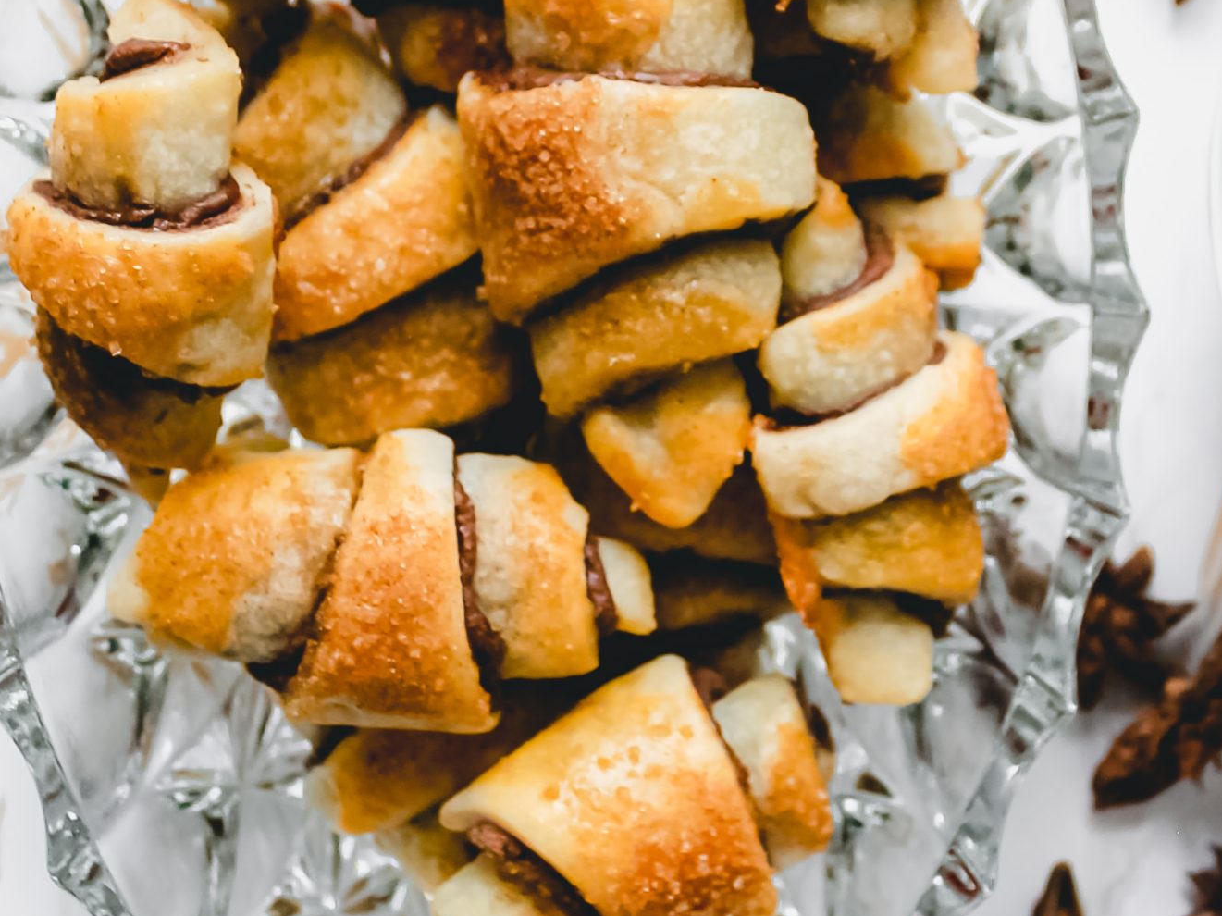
**Give the depth of the pile of pastries relative to the camera. [cm] A rough figure will do.**
34 centimetres.

**How far would I have to move to get from the pile of pastries seen at 541,225 to the rolled pastry seen at 619,173 in a straight line in cm? A rough figure will do.**
1 centimetre.

**Range to the rolled pastry seen at 619,173 in cm? A rough figure will do.**
33 centimetres.

